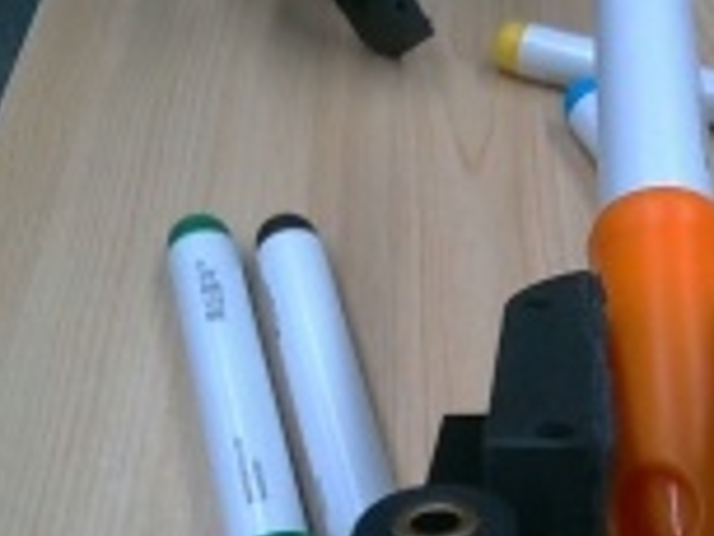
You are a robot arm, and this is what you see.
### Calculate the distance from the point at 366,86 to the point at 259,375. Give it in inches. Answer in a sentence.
From the point at 366,86 to the point at 259,375 it is 4.4 in.

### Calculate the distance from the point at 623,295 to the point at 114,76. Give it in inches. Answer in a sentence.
From the point at 623,295 to the point at 114,76 it is 8.4 in.

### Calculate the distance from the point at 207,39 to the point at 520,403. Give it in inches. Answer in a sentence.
From the point at 207,39 to the point at 520,403 it is 9.9 in.

